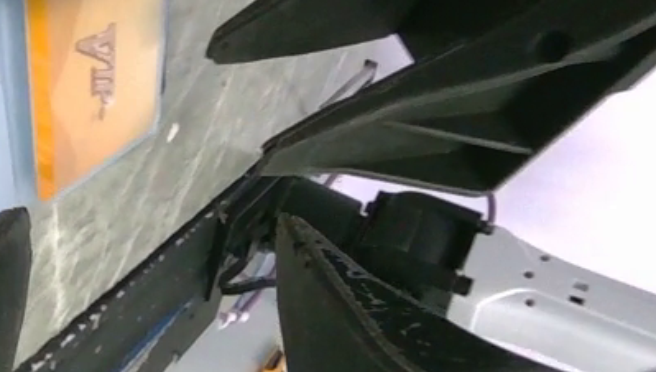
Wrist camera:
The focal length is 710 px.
(1) Is point [609, 223] in front of point [36, 267], as seen from the camera? Yes or no?
Solution: no
(2) camera to point [91, 114] distance pls
[cm] Round it.
Solution: From where the picture was taken, point [91, 114] is about 20 centimeters away.
(3) I want to know how far point [43, 41] is from the camera. [cm] Round it.
Solution: Point [43, 41] is at a depth of 17 centimeters.
(4) Tell me the distance between point [112, 255] and point [36, 267]. [cm] Round it.
Solution: Taking depth into account, point [112, 255] and point [36, 267] are 6 centimeters apart.
(5) Is point [76, 333] or is point [648, 93] the farther one from the camera?
Solution: In terms of distance to the camera, between point [76, 333] and point [648, 93] the larger belongs to point [648, 93].
(6) What's the camera's distance to point [112, 255] (cm)? Round it.
Solution: From where the picture was taken, point [112, 255] is about 31 centimeters away.
(7) How long would a straight line from point [76, 333] to point [609, 223] be (cm)? Round it.
Solution: The distance from point [76, 333] to point [609, 223] is 60 centimeters.
